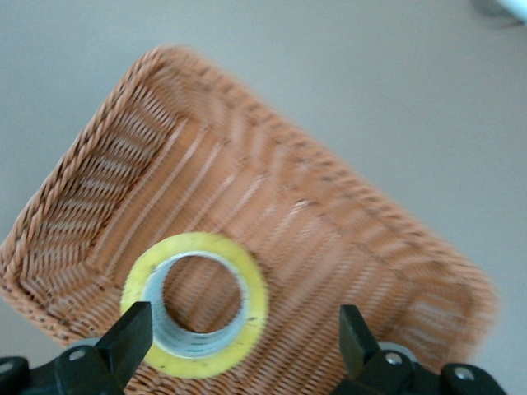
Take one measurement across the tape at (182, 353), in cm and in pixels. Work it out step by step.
Actual span ~ 11.1 cm
Opposite edges: (164, 239), (229, 368)
Span in pixels = sqrt((229 - 164)**2 + (368 - 239)**2) = 144 px
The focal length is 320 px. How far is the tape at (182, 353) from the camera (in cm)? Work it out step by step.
Distance = focal length * actual span / span in pixels = 320 * 11.1 / 144 = 24.7 cm
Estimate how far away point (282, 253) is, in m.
0.303
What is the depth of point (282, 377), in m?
0.303
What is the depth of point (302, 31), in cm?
30.7
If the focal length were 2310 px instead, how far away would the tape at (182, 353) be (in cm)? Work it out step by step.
Distance = focal length * actual span / span in pixels = 2310 * 11.1 / 144 = 178.1 cm
